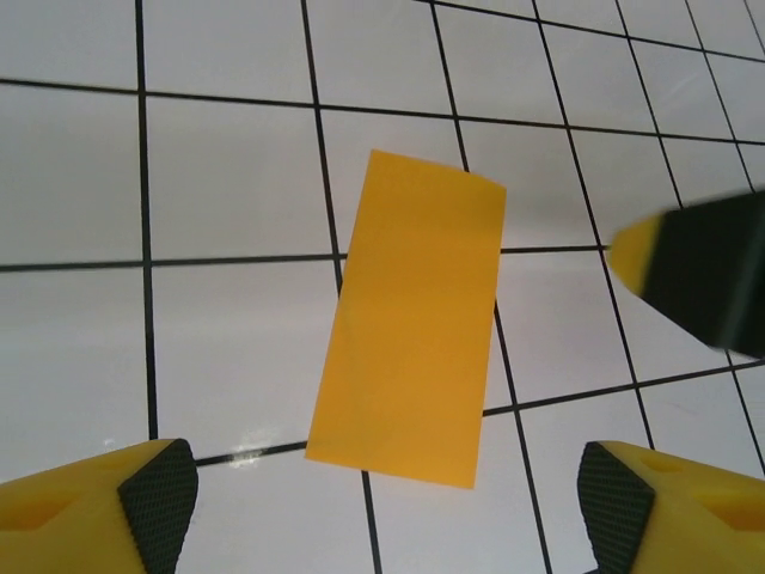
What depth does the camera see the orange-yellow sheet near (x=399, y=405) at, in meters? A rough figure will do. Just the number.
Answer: 0.26
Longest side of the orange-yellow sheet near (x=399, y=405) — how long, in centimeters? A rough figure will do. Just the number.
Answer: 19
